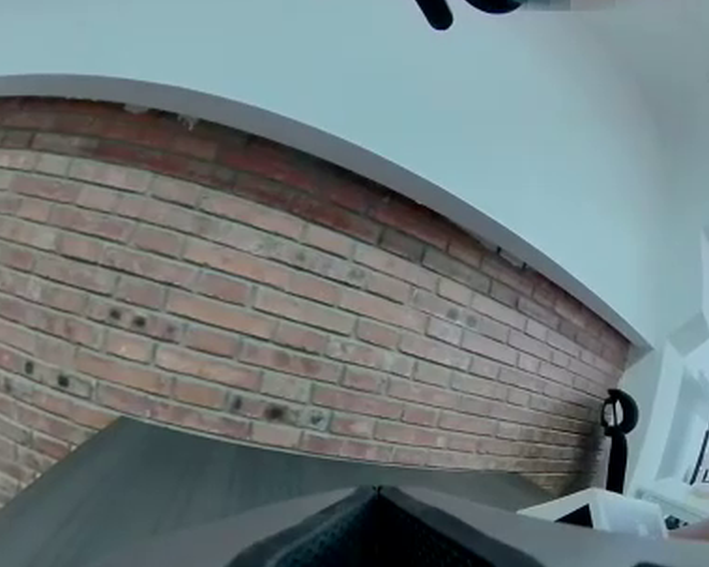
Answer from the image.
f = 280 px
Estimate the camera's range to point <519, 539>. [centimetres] It's roughly 4.5 centimetres from the lens.
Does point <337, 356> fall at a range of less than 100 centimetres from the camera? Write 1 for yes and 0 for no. 1
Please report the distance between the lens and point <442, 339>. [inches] Roughly 28.6 inches.
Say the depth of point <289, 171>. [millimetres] About 666 millimetres.
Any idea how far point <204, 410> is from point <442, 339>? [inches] I get 24.2 inches.
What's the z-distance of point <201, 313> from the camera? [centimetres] 57.2 centimetres.
